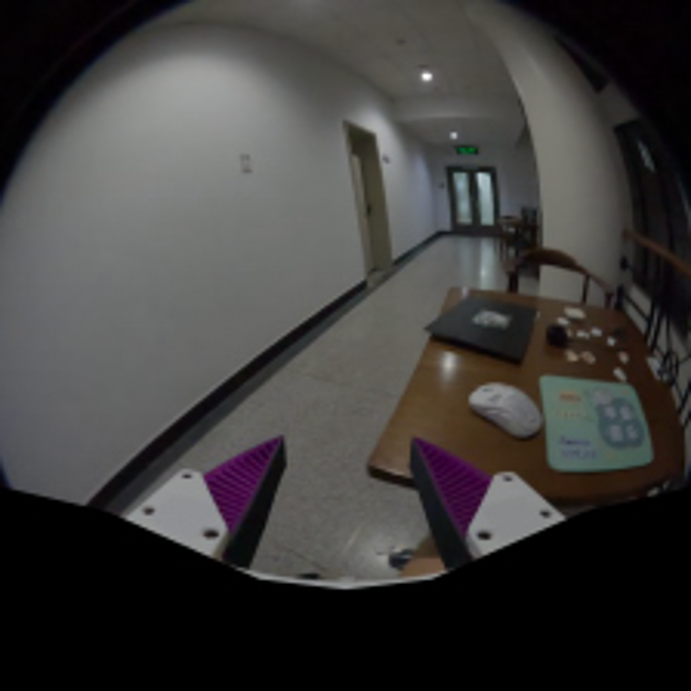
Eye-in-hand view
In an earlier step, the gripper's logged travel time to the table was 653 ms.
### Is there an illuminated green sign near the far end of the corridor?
Yes, an illuminated green sign is visible near the far end of the corridor.

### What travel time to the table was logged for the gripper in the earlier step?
653 ms

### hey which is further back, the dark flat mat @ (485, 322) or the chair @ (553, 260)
The chair.

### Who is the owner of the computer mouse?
The photo does not allow me to tell who owns the computer mouse.

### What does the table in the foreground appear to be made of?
The table in the foreground appears to be made of wood.

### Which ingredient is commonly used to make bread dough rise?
Yeast

